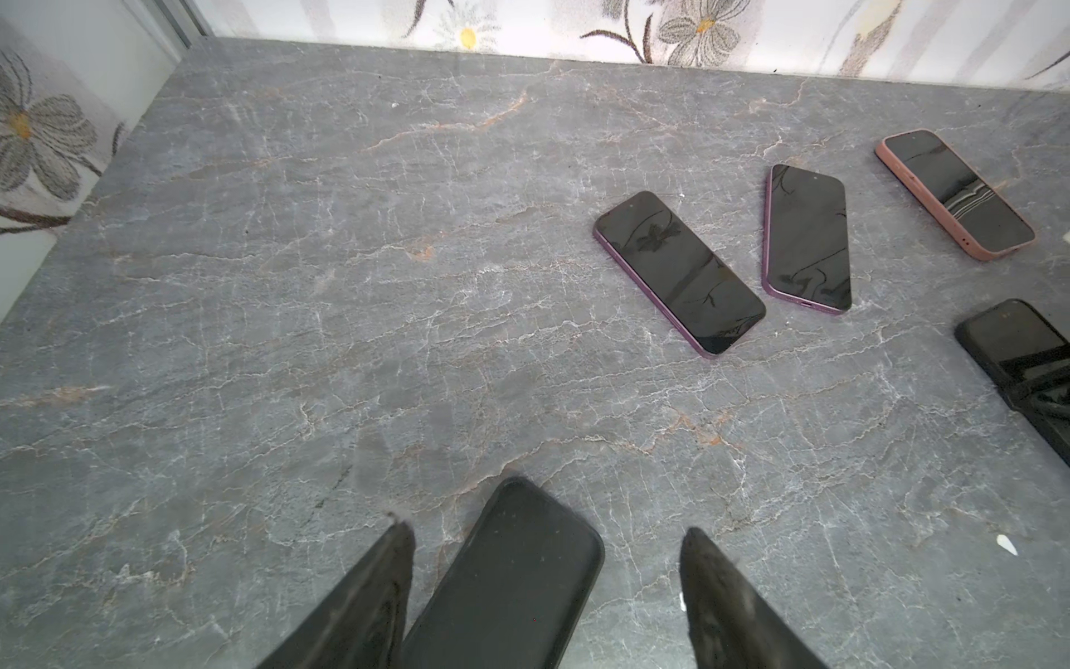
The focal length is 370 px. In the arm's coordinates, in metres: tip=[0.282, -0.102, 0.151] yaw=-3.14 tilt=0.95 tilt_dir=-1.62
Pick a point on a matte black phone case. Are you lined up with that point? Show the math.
Matte black phone case: at (509, 578)
Going straight down, the gripper lands at: (525, 543)
Error right in the image ≈ -0.008 m
Error up in the image ≈ -0.018 m
Image right, in the arm's axes = (cos(yaw), sin(yaw)) = (cos(-3.14), sin(-3.14)) = (-1.000, -0.002)
Image up, in the arm's axes = (-sin(yaw), cos(yaw)) = (0.002, -1.000)
Move = error right · image right + error up · image up = -0.008 · (-1.000, -0.002) + (-0.018) · (0.002, -1.000) = (0.008, 0.018) m
Target = tip + move = (0.282, -0.102) + (0.008, 0.018) = (0.290, -0.084) m
Length of the move = √(0.008² + 0.018²) = 0.01970 m
Lined up (within 0.02 m)? 0.01970 < 0.02, so yes
